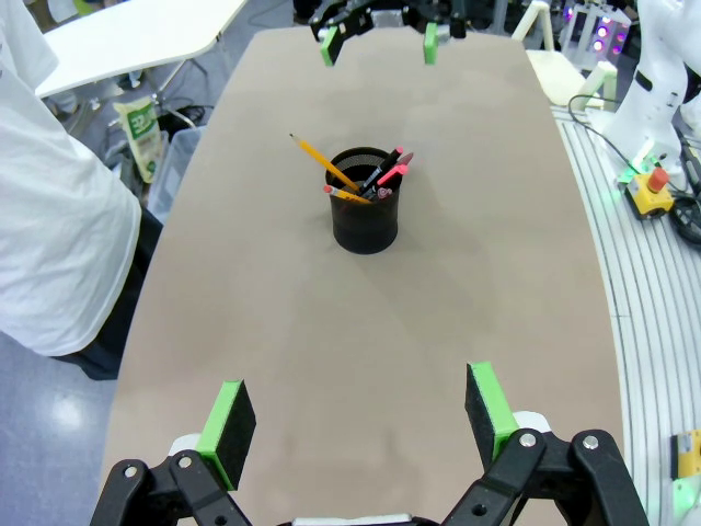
What's the camera's distance to the pink pen at (x=391, y=174) in centimeters?
39.5 cm or so.

Say which is nearer to the lens: the pen holder at (x=364, y=215) or the point at (x=64, y=384).
It's the pen holder at (x=364, y=215).

Is distance camera to the slanting pencil at (x=336, y=173) smaller than 78 cm?
Yes.

How far does the camera sit from the point at (x=487, y=236) in centimeters?
That's 49.1 cm.

What distance is the point at (x=477, y=256) from the camera at in centimeters?
Roughly 47.7 cm from the viewpoint.

the camera and the point at (x=416, y=368) more than 20 cm apart?
Yes.

Please compute the straight-line distance between the pink pen at (x=391, y=174) and the pen holder at (x=364, y=215). Answer in centimeters.
It comes to 5.3 cm.

Depth of the point at (x=206, y=276) from the viewer in centimeters?
Close to 48.1 cm.

